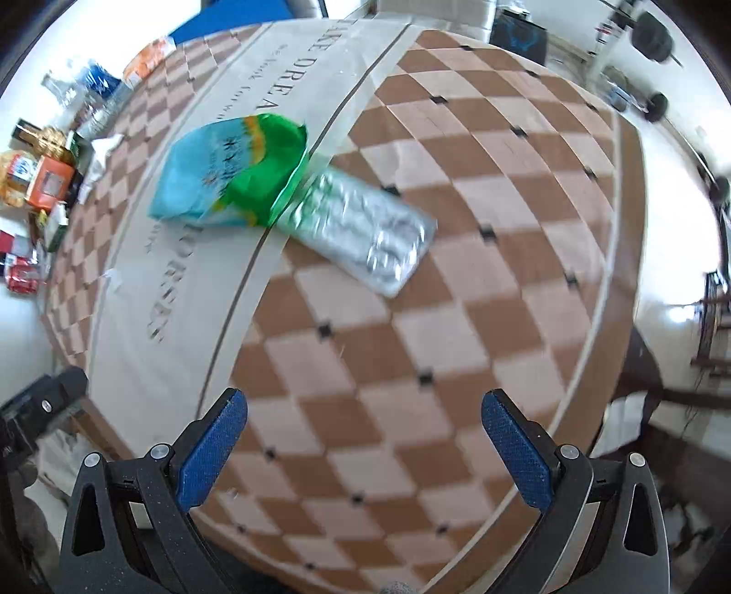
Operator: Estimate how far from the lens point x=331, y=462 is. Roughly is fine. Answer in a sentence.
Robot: The camera depth at point x=331, y=462 is 22 centimetres.
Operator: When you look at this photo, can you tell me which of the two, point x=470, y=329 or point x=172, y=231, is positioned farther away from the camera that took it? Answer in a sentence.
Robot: From the camera's viewpoint, the farther of point x=470, y=329 and point x=172, y=231 is point x=172, y=231.
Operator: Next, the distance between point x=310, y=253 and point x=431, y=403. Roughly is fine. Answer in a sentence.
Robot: Between point x=310, y=253 and point x=431, y=403, the distance is 16 centimetres.
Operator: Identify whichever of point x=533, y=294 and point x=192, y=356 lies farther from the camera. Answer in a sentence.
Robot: Comparing point x=192, y=356 and point x=533, y=294, the more distant object is point x=192, y=356.
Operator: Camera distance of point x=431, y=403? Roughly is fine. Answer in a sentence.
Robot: The camera is separated from point x=431, y=403 by 21 centimetres.
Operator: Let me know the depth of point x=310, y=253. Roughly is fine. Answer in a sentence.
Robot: From the viewpoint of this photo, point x=310, y=253 is 23 centimetres away.
